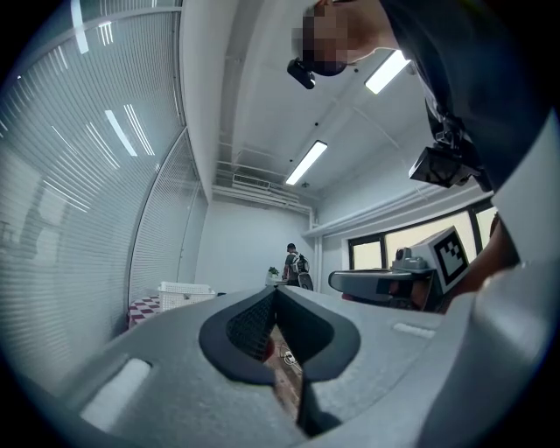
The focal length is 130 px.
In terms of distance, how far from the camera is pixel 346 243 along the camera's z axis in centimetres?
311.8

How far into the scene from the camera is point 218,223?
10.569 feet

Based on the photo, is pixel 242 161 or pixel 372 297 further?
pixel 242 161

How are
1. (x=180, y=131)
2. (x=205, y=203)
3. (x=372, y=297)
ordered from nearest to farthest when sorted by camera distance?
(x=372, y=297) → (x=180, y=131) → (x=205, y=203)

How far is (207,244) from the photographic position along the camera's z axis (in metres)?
2.967

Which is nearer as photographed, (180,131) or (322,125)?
(180,131)

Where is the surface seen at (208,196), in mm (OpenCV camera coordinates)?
(-1574, -612, 2868)

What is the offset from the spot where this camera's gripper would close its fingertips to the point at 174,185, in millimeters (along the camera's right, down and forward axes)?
(-1149, -466, 1138)

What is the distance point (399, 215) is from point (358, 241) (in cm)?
116.0

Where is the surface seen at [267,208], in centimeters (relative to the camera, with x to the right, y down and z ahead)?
(-26.3, -41.0, 386.3)

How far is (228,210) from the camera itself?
11.259 feet

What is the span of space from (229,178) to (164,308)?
3.301 m

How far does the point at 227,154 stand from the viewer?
2.924 meters

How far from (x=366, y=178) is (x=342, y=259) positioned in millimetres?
1952

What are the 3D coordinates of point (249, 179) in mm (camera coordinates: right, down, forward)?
(-628, -1019, 3032)

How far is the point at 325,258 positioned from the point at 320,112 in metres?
3.381

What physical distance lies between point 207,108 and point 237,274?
334.2 cm

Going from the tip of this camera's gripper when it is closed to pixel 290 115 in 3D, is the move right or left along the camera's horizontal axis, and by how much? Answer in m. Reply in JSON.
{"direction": "right", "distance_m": 0.251}

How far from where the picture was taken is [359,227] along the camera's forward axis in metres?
2.720

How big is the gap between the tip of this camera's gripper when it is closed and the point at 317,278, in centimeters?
380.4

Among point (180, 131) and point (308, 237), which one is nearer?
point (180, 131)

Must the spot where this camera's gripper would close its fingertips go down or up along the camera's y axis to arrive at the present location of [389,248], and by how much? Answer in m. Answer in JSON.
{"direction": "down", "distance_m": 0.481}

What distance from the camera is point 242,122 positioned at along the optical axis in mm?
2022

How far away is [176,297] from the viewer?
0.614m

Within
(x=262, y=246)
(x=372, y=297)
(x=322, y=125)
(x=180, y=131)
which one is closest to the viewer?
(x=372, y=297)

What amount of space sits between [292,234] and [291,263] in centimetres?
132.1

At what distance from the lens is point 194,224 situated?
7.328ft
